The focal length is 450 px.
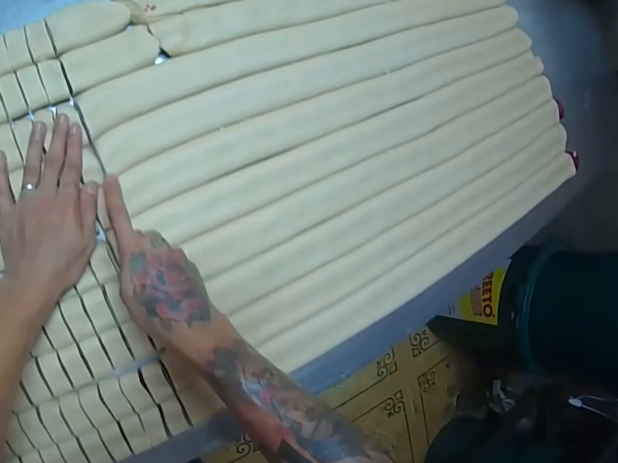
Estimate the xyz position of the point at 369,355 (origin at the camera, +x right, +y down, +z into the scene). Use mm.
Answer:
(94, 175, 630)

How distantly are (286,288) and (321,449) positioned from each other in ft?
0.755

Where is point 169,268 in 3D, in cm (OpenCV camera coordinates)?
(-12.9, 3.5, 40.4)

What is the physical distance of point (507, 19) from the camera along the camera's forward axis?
783 millimetres

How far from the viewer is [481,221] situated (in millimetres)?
712

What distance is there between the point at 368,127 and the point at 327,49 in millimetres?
118

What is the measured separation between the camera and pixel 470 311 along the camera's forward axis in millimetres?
1446

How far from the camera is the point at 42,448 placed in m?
0.408

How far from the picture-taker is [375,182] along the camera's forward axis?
60.4 cm

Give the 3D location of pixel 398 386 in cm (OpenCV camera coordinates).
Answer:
(36.3, 56.5, 160.9)

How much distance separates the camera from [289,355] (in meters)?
0.554

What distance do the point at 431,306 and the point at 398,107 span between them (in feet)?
0.971

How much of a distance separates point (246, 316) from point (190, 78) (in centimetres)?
29.0

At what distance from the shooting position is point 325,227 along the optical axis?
57.0cm

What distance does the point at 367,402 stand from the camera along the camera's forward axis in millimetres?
1553

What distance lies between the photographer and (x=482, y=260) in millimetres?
730

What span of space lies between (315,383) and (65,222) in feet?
1.265
